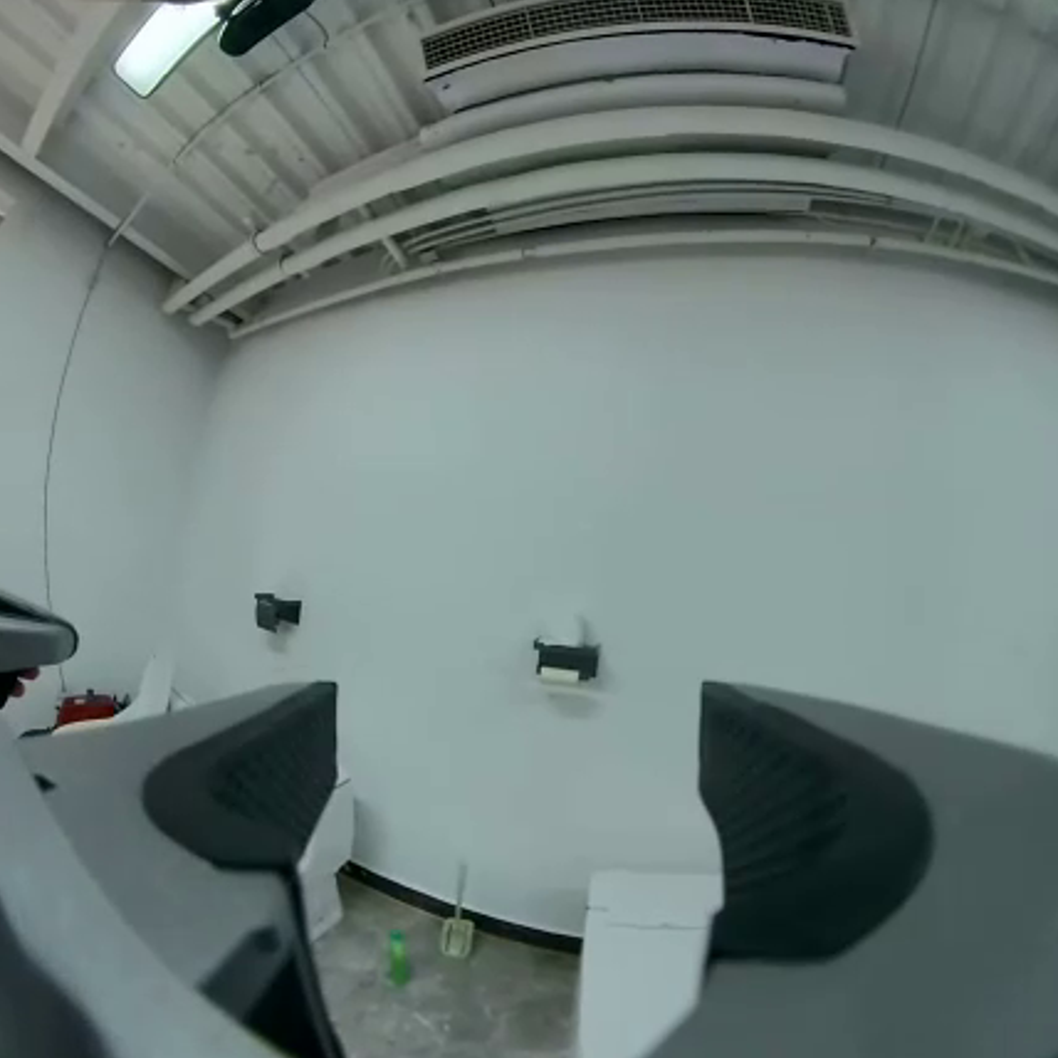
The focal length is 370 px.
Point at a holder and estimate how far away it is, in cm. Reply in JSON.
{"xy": [569, 661], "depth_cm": 91.8}
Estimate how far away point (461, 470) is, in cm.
121.2
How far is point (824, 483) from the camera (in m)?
0.837
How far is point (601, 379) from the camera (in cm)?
112.2
